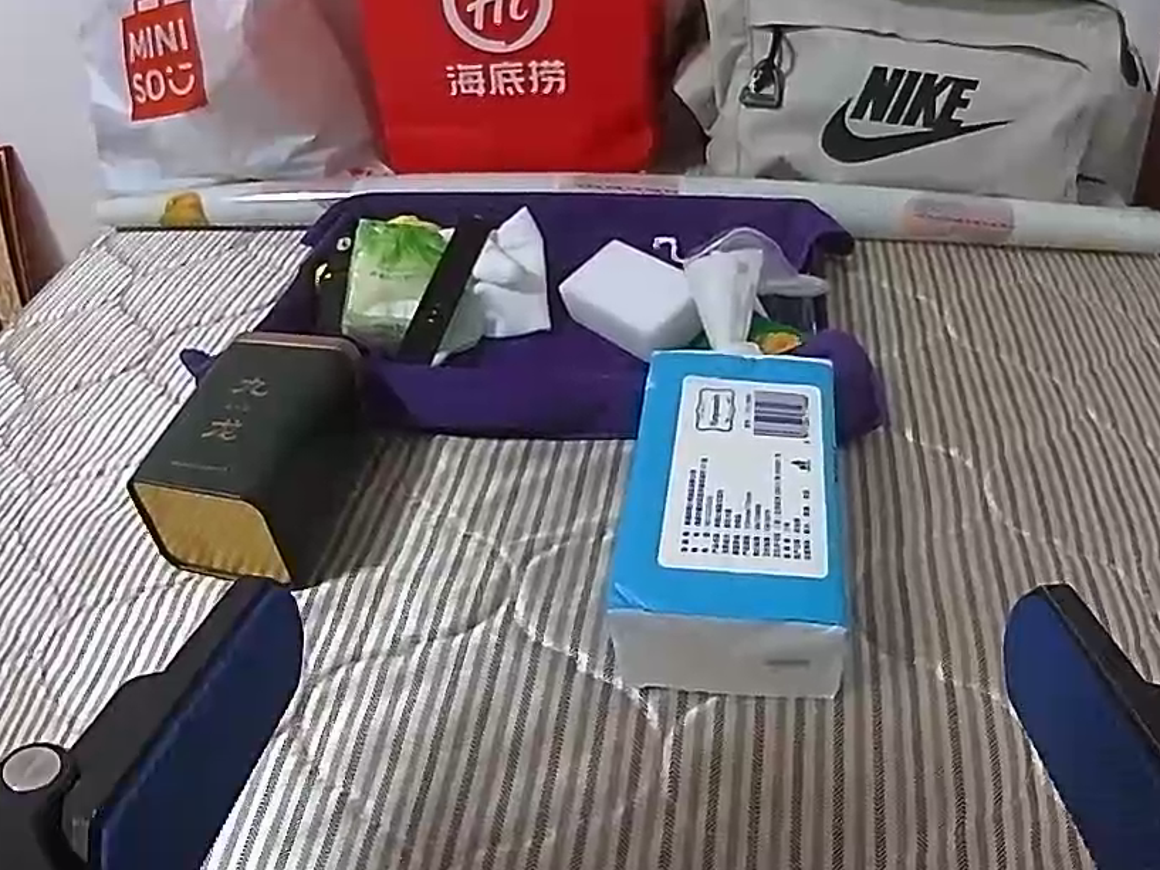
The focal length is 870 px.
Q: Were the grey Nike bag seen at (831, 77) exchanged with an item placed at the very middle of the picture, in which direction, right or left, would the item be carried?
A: right
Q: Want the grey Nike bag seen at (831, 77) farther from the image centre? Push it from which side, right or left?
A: left
